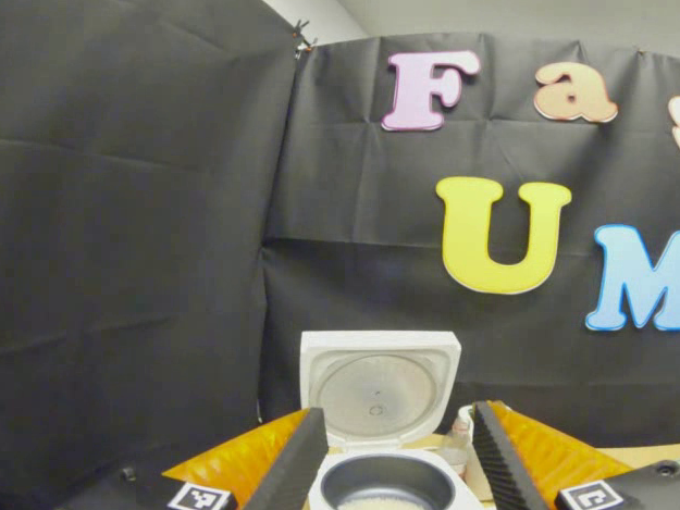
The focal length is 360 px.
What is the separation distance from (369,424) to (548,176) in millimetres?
814

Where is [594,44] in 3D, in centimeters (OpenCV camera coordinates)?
(81.8, -84.3, 73.3)

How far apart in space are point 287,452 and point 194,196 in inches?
35.70

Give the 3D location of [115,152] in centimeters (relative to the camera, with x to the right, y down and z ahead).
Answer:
(-52.0, -25.6, 64.1)

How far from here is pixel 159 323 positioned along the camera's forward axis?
777mm

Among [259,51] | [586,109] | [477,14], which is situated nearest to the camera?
[586,109]

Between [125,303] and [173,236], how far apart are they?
9.20 inches

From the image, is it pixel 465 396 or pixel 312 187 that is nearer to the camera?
pixel 465 396

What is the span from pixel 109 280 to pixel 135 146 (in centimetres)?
34.9

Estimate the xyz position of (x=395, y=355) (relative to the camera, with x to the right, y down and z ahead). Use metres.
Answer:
(0.081, 0.173, 0.504)

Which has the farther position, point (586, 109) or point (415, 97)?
point (415, 97)

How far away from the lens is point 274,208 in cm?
116.8

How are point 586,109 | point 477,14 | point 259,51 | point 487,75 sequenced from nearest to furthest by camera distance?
point 586,109, point 487,75, point 259,51, point 477,14

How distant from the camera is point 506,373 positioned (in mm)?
796

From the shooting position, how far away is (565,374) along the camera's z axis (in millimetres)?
724

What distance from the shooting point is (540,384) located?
2.465 ft

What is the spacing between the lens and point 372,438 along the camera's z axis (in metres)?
0.55

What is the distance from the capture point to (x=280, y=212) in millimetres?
1154

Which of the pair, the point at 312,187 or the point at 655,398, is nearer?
the point at 655,398

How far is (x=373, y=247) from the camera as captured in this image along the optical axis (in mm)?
979

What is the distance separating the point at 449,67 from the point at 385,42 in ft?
1.09

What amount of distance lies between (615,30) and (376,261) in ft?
10.32

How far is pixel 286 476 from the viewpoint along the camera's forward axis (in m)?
0.09
